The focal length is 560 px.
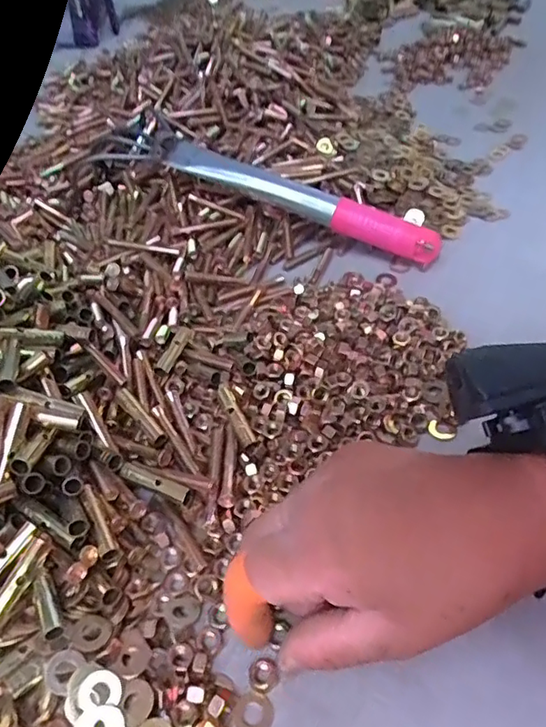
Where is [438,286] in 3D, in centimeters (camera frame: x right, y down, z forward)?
(13.9, -6.4, 46.7)

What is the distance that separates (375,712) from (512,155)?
19.62 inches

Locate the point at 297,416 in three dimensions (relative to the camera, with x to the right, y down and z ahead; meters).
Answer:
(0.015, 0.032, 0.337)

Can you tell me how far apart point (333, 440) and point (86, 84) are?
1.971ft

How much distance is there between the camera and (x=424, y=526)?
0.689ft

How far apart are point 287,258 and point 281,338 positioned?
109 millimetres

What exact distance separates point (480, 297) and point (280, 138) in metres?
0.23

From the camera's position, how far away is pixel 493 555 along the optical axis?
0.21 m

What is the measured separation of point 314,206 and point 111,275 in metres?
0.17

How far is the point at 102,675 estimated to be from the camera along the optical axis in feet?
0.77

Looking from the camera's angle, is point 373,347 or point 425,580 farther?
point 373,347

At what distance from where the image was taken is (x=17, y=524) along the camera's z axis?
26.8cm

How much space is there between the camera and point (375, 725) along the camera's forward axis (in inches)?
8.81

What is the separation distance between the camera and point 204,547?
28.4cm

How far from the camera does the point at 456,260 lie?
1.478ft

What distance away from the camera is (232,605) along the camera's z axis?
0.24m

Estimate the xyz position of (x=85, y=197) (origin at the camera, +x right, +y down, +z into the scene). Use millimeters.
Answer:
(-167, -148, 499)

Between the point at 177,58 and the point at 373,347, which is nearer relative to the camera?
the point at 373,347

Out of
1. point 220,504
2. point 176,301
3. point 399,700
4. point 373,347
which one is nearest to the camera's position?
point 399,700

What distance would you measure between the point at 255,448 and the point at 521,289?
24.3 centimetres

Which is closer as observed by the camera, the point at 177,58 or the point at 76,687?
the point at 76,687

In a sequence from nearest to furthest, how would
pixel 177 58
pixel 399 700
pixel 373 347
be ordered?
pixel 399 700
pixel 373 347
pixel 177 58

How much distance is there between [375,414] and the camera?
13.04 inches
